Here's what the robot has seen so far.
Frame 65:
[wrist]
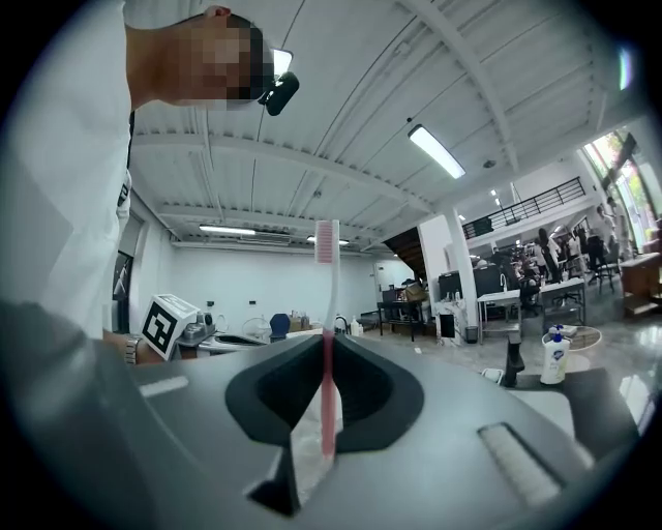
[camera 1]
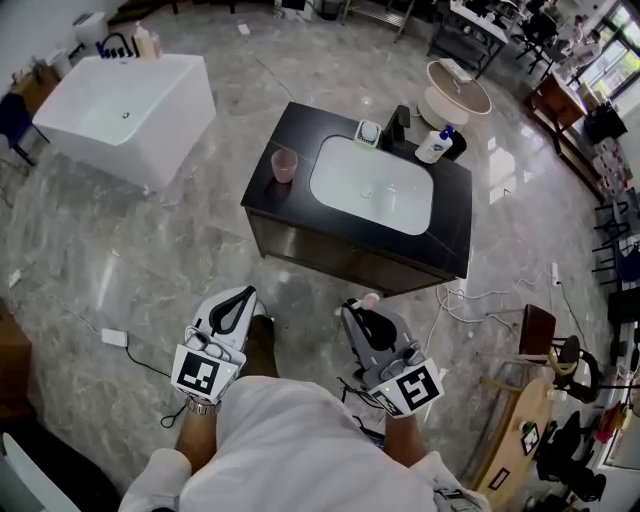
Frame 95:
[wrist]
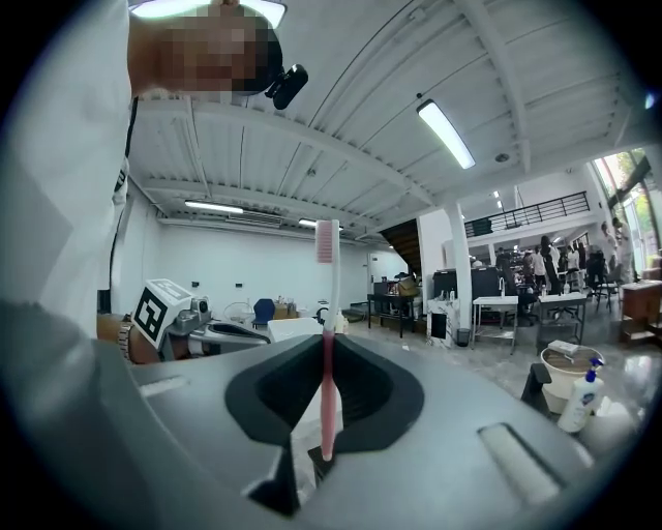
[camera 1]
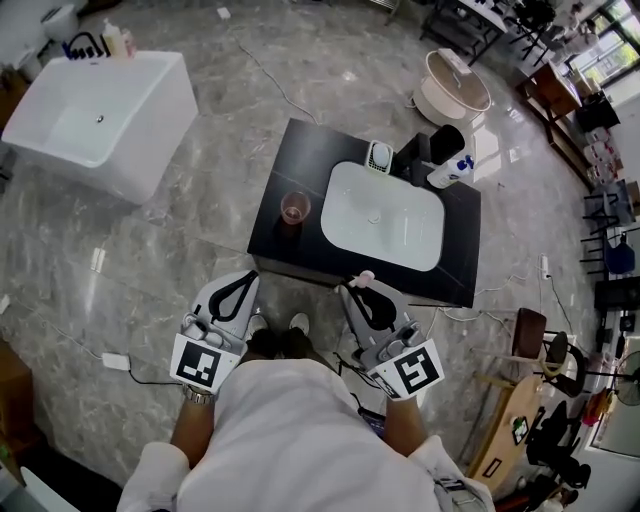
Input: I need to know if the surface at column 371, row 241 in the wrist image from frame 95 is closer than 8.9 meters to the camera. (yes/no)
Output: yes
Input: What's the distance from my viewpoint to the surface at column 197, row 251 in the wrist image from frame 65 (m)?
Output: approx. 3.69 meters
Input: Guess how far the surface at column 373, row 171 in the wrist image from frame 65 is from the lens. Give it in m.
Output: approx. 2.20 meters
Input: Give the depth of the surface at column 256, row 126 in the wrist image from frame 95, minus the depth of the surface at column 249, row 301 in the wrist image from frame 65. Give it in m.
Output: -2.84 meters
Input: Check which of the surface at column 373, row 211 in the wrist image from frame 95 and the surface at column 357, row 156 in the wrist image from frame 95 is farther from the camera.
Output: the surface at column 373, row 211 in the wrist image from frame 95
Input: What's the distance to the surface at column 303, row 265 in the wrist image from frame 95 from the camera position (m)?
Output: approx. 4.87 meters
